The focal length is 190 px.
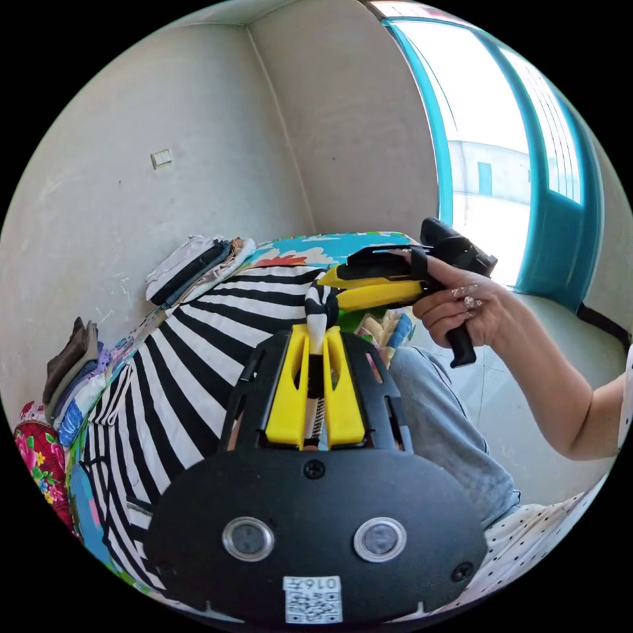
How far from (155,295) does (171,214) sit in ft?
2.016

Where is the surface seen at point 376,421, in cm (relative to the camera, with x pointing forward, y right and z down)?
(6.3, 2.2, 3.8)

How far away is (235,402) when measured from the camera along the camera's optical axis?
7.0 cm

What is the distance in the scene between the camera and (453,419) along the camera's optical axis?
274mm

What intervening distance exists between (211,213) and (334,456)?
1.439 meters

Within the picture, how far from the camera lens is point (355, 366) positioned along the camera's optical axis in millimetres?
87

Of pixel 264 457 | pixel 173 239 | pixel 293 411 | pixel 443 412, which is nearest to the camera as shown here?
pixel 264 457

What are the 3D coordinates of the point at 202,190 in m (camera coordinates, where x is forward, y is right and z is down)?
(0.891, -0.769, -0.868)

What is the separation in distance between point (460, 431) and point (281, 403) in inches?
15.17

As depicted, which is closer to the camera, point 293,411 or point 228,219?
point 293,411

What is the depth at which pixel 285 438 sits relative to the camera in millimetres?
59

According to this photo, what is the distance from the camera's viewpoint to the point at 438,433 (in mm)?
267

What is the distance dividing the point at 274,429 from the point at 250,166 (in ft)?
5.582

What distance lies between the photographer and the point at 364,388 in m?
0.076

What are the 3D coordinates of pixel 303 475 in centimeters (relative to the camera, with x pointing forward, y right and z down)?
(4.3, -0.5, 4.5)

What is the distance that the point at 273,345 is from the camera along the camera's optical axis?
9.9cm

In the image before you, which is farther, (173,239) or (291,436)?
(173,239)

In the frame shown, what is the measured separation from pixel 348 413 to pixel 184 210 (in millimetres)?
1369

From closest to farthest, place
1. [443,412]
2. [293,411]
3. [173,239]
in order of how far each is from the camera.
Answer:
[293,411], [443,412], [173,239]

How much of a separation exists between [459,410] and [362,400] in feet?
1.225

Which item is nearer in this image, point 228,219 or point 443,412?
point 443,412

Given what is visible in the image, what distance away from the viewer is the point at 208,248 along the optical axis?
2.377 feet

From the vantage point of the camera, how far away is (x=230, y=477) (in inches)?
1.59
